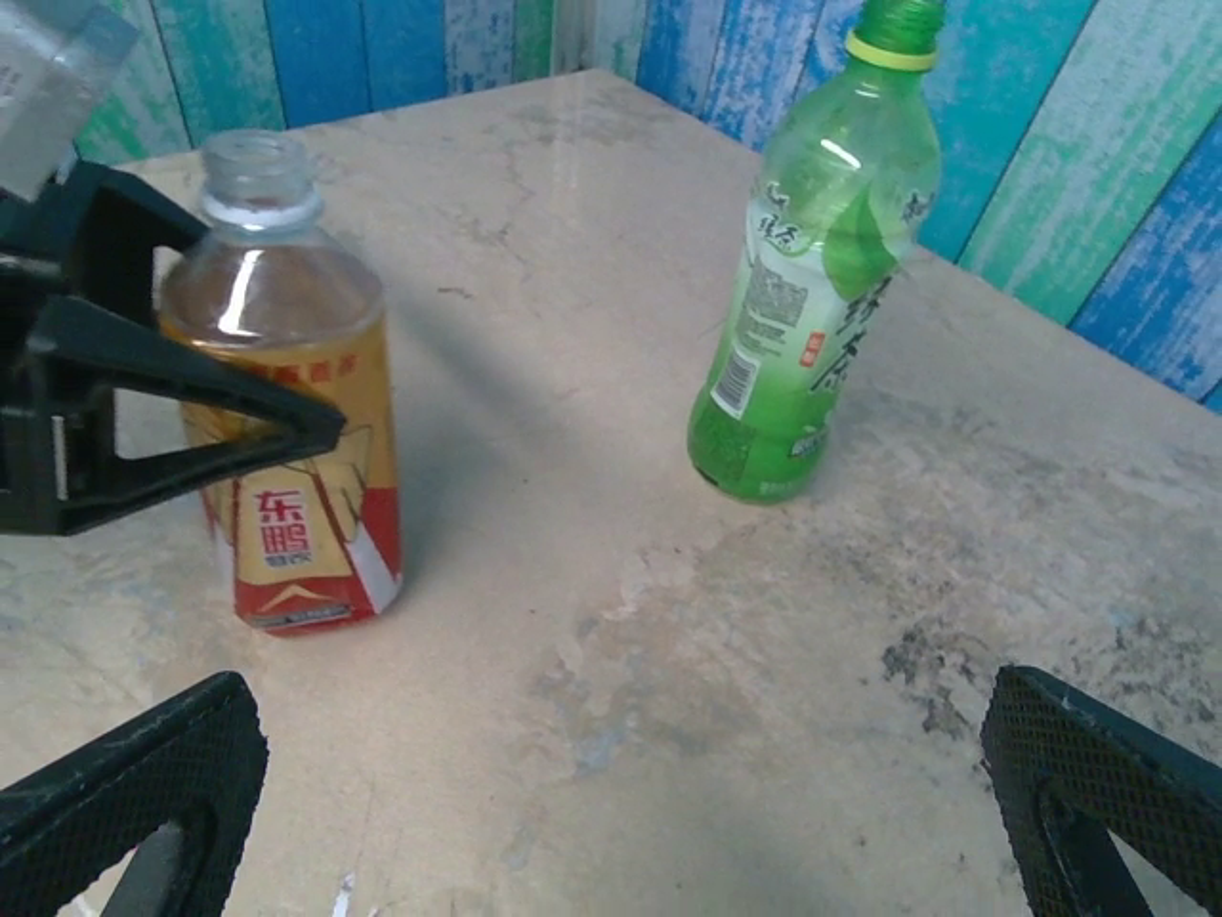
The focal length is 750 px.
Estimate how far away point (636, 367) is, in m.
0.440
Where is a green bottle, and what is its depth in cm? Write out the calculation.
Position in the image: (842, 195)
Endpoints: (747, 221), (895, 266)
Span in pixels = √((895 − 747)² + (266 − 221)²) = 155 px
Actual span ≈ 5.8 cm
Depth = focal length × actual span ÷ span in pixels = 750 × 5.8 ÷ 155 = 28.1 cm
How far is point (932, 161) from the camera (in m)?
0.263
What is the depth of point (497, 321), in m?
0.454
